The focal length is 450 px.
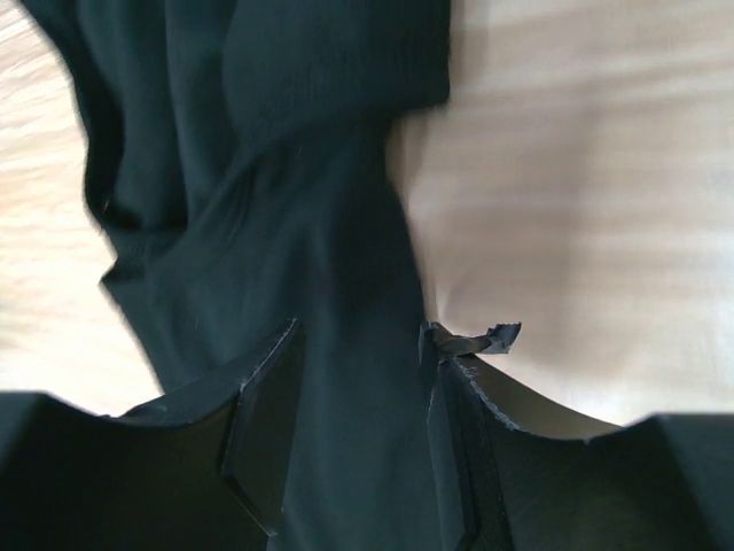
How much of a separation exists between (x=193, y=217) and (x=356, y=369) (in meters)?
0.101

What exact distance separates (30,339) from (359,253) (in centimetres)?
32.2

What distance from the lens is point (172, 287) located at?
22.6 cm

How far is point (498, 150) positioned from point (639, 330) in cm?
6.4

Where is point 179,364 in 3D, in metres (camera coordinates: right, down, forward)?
(-0.101, 0.048, 0.240)

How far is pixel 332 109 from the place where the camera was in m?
0.147

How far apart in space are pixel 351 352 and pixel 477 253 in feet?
0.200

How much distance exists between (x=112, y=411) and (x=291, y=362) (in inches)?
10.21

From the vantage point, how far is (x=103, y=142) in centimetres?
21.6

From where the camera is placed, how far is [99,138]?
8.49 inches

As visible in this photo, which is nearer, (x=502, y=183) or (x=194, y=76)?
(x=502, y=183)

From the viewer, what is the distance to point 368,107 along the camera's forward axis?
14.2 centimetres

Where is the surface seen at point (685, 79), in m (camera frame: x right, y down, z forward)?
(0.073, -0.045, 0.102)

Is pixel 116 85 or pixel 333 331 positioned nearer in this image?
pixel 333 331

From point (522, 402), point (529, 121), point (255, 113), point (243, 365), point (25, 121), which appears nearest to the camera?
point (522, 402)

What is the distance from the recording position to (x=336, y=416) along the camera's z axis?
0.184 m

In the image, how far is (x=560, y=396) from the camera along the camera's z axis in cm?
14.4

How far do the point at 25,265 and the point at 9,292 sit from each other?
5.0 cm

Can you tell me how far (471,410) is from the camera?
82 mm

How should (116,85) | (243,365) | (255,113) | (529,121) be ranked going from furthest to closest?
(116,85) > (255,113) > (529,121) > (243,365)

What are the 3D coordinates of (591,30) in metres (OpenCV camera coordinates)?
(0.054, -0.059, 0.108)

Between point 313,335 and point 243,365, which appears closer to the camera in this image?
point 243,365

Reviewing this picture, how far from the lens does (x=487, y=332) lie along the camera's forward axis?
147 mm
